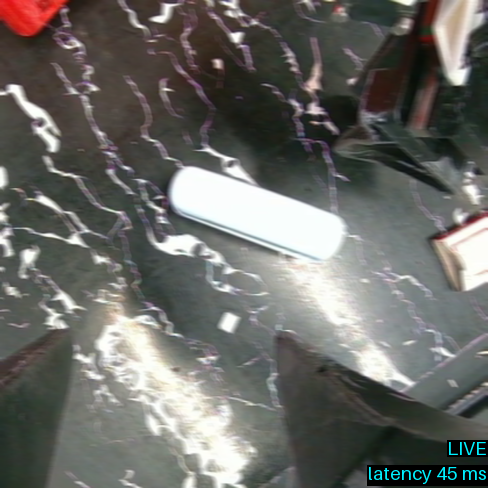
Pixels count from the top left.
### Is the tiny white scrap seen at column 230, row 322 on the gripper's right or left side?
Right.

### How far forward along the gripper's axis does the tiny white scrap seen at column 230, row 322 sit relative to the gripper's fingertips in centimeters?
10.0 cm.

